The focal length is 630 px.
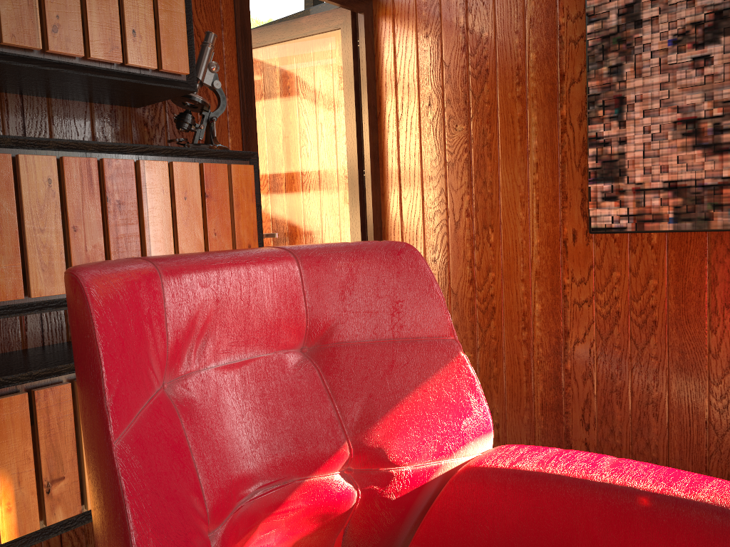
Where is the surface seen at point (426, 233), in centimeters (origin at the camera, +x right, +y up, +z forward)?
(26, 17, 264)

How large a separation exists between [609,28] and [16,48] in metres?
1.70

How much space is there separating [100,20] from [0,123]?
40 centimetres

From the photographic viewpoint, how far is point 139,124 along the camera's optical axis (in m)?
1.90

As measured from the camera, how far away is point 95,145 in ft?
4.92

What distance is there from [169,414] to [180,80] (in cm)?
119

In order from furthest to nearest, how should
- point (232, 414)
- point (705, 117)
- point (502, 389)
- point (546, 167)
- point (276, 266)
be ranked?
point (502, 389) → point (546, 167) → point (705, 117) → point (276, 266) → point (232, 414)

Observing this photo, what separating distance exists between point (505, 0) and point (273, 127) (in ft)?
3.94

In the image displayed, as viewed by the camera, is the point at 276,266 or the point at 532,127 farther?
the point at 532,127

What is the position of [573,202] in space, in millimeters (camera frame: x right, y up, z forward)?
(733, 249, 2223)

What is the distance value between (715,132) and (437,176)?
102 cm

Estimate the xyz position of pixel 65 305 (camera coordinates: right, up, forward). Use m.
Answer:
(-0.69, -0.07, 1.45)

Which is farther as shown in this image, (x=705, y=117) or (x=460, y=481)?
(x=705, y=117)

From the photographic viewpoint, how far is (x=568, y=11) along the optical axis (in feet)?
7.12

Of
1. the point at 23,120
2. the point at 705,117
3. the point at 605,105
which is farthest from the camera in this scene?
the point at 605,105

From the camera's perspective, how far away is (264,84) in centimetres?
299

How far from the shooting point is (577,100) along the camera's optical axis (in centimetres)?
218

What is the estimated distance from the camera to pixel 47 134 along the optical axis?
1.70 metres

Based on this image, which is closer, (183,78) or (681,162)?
(183,78)

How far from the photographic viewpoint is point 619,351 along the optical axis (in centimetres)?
217

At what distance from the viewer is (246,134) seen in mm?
2204

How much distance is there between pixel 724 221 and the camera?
1867 mm

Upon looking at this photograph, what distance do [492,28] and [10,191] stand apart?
5.77ft
